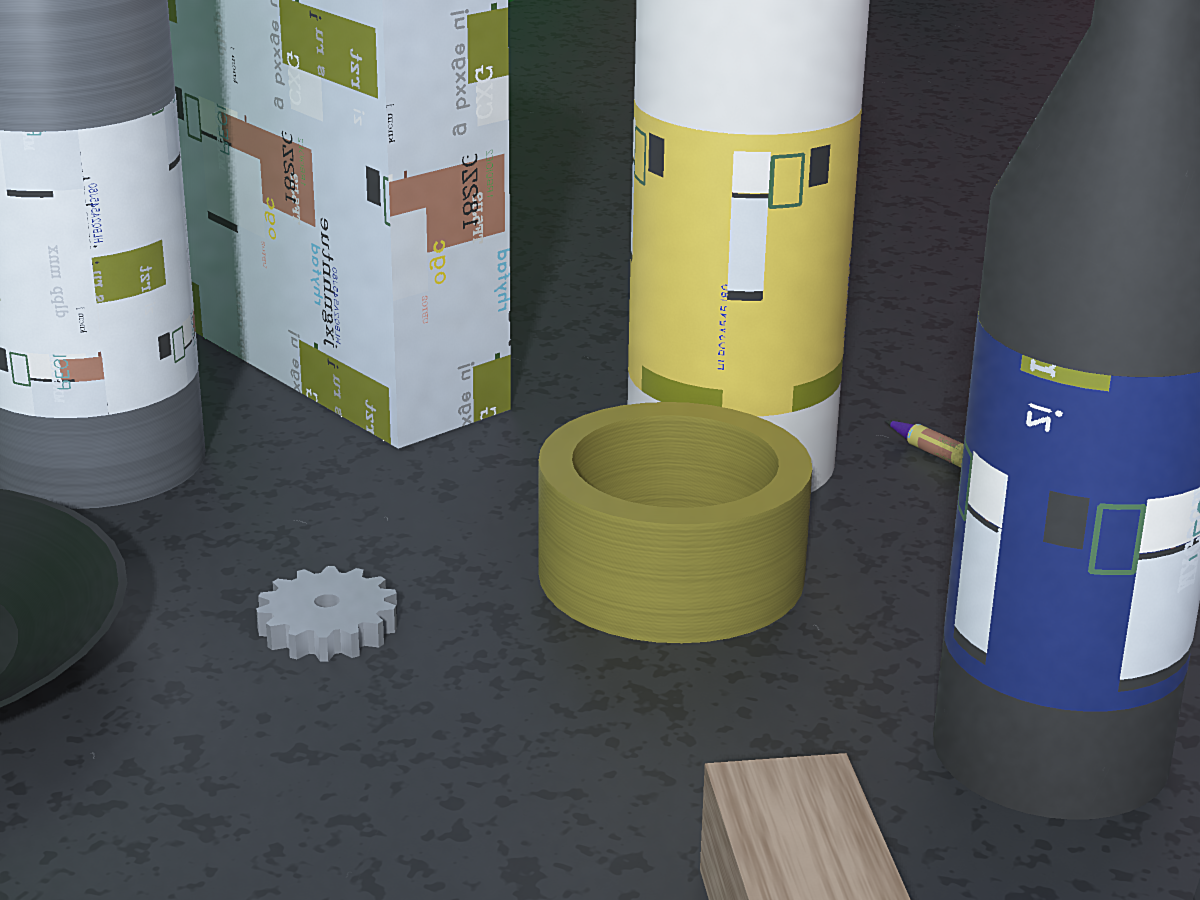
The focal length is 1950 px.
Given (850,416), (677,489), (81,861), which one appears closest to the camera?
(81,861)

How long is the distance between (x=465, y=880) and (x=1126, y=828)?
0.20 metres

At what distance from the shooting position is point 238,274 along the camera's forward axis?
2.924 feet

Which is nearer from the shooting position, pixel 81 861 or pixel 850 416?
pixel 81 861

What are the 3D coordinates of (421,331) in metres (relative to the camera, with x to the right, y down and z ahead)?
(-0.075, -0.049, 0.816)

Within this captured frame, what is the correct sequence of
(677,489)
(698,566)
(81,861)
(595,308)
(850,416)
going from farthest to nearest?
(595,308) > (850,416) > (677,489) > (698,566) > (81,861)

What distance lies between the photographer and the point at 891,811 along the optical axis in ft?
1.99

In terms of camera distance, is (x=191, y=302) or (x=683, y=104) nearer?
(x=683, y=104)

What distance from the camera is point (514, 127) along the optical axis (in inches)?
49.21

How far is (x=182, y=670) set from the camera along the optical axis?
674 millimetres

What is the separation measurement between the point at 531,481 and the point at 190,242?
0.745 feet

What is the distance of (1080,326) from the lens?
1.761 ft

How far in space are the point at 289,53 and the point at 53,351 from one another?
160 mm

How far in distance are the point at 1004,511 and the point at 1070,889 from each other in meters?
0.11

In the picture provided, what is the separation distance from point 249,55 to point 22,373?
0.17 m

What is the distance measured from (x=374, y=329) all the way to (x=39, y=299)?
5.56 inches

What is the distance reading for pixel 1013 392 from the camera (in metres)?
0.56

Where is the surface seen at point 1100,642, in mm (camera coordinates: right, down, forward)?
(148, 57, 577)

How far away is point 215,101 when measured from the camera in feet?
2.83

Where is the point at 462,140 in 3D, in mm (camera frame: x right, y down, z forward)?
(-56, -126, 795)

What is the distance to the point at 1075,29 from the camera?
4.919 feet

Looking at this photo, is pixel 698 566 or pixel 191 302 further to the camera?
pixel 191 302

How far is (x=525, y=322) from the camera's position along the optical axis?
959mm
